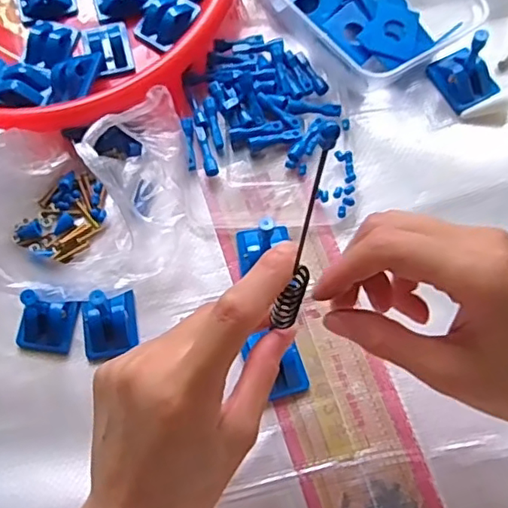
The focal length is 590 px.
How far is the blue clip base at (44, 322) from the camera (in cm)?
35.9
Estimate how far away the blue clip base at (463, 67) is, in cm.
39.9
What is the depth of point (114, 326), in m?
0.341
